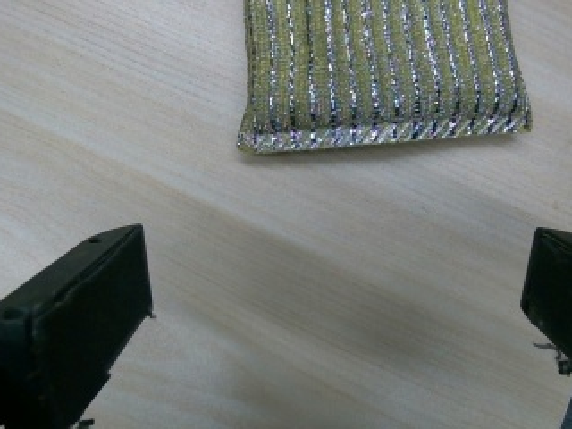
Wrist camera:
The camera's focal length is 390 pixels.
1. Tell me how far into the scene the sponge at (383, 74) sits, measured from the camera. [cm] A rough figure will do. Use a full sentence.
The depth of the sponge at (383, 74) is 13 cm.
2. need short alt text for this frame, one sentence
Wrist-camera view of a shiny striped scrub pad on a wooden surface beyond two dark gripper fingers.
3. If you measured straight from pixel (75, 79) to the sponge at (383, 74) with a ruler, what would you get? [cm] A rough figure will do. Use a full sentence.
The straight-line distance between pixel (75, 79) and the sponge at (383, 74) is 11 cm.
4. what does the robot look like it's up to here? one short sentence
The open gripper looks to be lining up to pick up the item on the table.
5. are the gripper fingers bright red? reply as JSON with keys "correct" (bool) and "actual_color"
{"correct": false, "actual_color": "black"}
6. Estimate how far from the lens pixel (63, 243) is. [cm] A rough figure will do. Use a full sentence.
The camera is separated from pixel (63, 243) by 13 cm.
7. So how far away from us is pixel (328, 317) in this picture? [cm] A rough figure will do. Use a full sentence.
Measured from the camera, pixel (328, 317) is 13 cm away.
